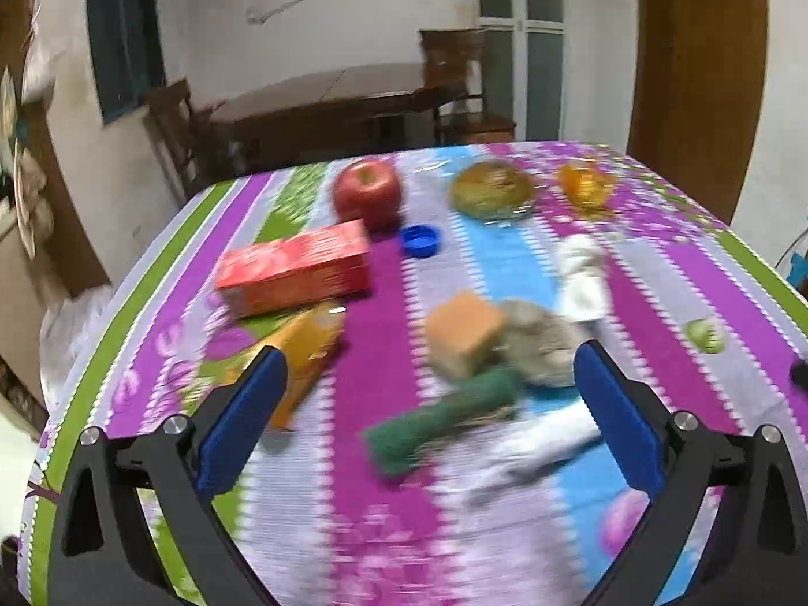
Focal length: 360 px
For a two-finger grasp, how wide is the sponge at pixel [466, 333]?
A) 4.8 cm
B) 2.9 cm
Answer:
A)
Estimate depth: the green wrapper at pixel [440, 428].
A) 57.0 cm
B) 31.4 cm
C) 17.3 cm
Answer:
C)
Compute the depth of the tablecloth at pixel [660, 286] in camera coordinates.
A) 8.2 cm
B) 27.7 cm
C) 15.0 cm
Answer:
B)
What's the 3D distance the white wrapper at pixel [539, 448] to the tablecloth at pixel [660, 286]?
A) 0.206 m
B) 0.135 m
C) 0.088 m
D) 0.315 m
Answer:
A)
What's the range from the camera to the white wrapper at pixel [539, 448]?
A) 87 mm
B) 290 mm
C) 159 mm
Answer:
C)
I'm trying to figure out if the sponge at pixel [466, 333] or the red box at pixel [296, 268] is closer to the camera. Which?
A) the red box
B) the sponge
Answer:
B)
